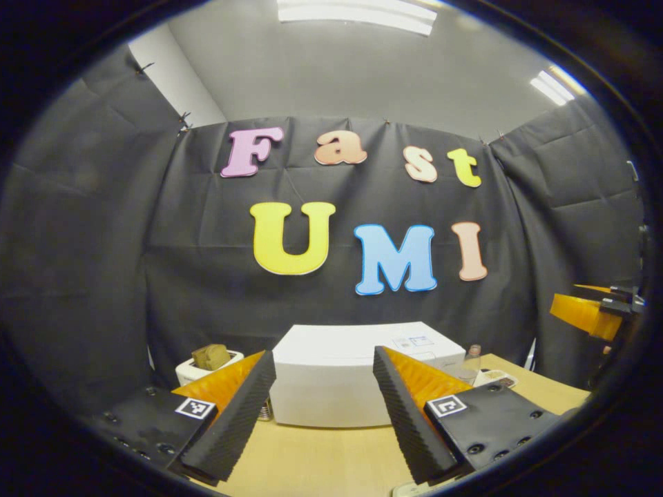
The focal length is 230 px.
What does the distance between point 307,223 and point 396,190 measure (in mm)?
459

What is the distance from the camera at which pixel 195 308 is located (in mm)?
737

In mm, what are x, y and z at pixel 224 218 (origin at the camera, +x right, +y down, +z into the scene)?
(-461, -149, 862)

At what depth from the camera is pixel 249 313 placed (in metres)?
0.788

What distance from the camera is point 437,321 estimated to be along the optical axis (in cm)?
85.9

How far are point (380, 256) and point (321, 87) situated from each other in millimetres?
2214

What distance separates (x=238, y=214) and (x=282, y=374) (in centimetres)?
75.3

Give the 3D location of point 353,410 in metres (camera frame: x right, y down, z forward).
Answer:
(0.055, 0.408, 0.363)

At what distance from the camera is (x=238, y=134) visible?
3.226 ft

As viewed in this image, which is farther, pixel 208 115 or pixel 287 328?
pixel 208 115

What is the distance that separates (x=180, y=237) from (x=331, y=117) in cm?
113.1

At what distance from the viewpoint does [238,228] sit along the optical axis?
0.866 m

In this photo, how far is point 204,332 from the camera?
0.722 meters

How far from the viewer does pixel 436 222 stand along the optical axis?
97.2cm

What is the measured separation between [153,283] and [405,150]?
1.420 meters

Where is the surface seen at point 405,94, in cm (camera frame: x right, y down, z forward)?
(81.7, -189.8, 173.6)

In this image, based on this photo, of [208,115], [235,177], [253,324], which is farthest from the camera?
[208,115]

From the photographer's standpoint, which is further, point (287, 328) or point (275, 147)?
point (275, 147)

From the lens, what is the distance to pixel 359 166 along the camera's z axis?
3.392 feet

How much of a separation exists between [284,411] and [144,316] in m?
0.747

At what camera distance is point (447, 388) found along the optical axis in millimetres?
74

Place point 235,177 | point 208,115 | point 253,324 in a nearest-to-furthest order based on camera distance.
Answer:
point 253,324 < point 235,177 < point 208,115

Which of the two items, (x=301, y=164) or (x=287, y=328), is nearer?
(x=287, y=328)
